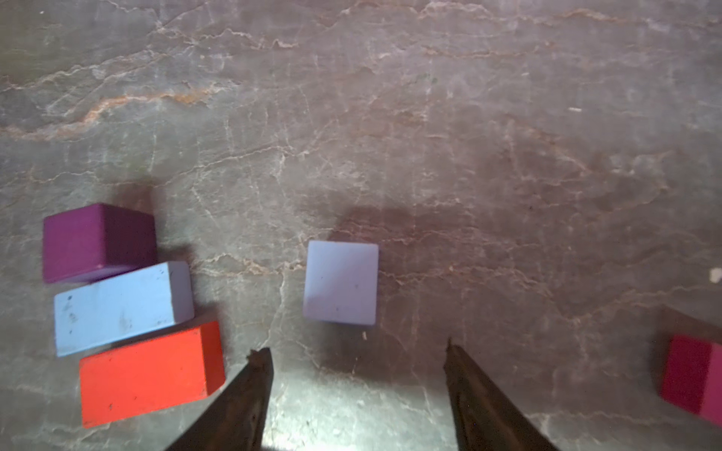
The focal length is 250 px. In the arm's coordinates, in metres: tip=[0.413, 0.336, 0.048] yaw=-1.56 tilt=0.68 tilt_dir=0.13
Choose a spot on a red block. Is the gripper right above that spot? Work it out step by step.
Red block: pixel (150, 373)
Spot straight below the gripper: (364, 344)
Offset right in the picture ≈ -0.097 m
Offset up in the picture ≈ -0.011 m
Picture right, in the arm's axes = (cos(yaw), sin(yaw)) = (cos(-1.56), sin(-1.56)) = (0.011, -1.000)
Picture up, in the arm's axes = (-sin(yaw), cos(yaw)) = (1.000, 0.011)
Move = offset right · picture right + offset up · picture up = -0.097 · (0.011, -1.000) + (-0.011) · (1.000, 0.011) = (-0.012, 0.097) m
Target = tip + move = (0.413, 0.336) + (-0.012, 0.097) = (0.401, 0.433) m
Distance to move = √((-0.012)² + 0.097²) = 0.098 m
Lined up (within 0.02 m)? 0.098 ≥ 0.02, so no
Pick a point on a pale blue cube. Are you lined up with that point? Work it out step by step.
Pale blue cube: pixel (340, 282)
Spot straight below the gripper: (364, 344)
Offset right in the picture ≈ -0.007 m
Offset up in the picture ≈ 0.028 m
Picture right, in the arm's axes = (cos(yaw), sin(yaw)) = (cos(-1.56), sin(-1.56)) = (0.011, -1.000)
Picture up, in the arm's axes = (-sin(yaw), cos(yaw)) = (1.000, 0.011)
Move = offset right · picture right + offset up · picture up = -0.007 · (0.011, -1.000) + 0.028 · (1.000, 0.011) = (0.028, 0.007) m
Target = tip + move = (0.413, 0.336) + (0.028, 0.007) = (0.441, 0.343) m
Distance to move = √(0.028² + 0.007²) = 0.029 m
Lined up (within 0.02 m)? 0.029 ≥ 0.02, so no
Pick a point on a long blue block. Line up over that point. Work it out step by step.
Long blue block: pixel (121, 306)
Spot straight below the gripper: (364, 344)
Offset right in the picture ≈ -0.116 m
Offset up in the picture ≈ 0.016 m
Picture right, in the arm's axes = (cos(yaw), sin(yaw)) = (cos(-1.56), sin(-1.56)) = (0.011, -1.000)
Picture up, in the arm's axes = (-sin(yaw), cos(yaw)) = (1.000, 0.011)
Move = offset right · picture right + offset up · picture up = -0.116 · (0.011, -1.000) + 0.016 · (1.000, 0.011) = (0.015, 0.116) m
Target = tip + move = (0.413, 0.336) + (0.015, 0.116) = (0.428, 0.452) m
Distance to move = √(0.015² + 0.116²) = 0.117 m
Lined up already (within 0.02 m)? 0.117 ≥ 0.02, so no
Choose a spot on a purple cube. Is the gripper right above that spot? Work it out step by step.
Purple cube: pixel (98, 241)
Spot straight below the gripper: (364, 344)
Offset right in the picture ≈ -0.118 m
Offset up in the picture ≈ 0.044 m
Picture right, in the arm's axes = (cos(yaw), sin(yaw)) = (cos(-1.56), sin(-1.56)) = (0.011, -1.000)
Picture up, in the arm's axes = (-sin(yaw), cos(yaw)) = (1.000, 0.011)
Move = offset right · picture right + offset up · picture up = -0.118 · (0.011, -1.000) + 0.044 · (1.000, 0.011) = (0.043, 0.118) m
Target = tip + move = (0.413, 0.336) + (0.043, 0.118) = (0.456, 0.454) m
Distance to move = √(0.043² + 0.118²) = 0.126 m
Lined up (within 0.02 m)? 0.126 ≥ 0.02, so no
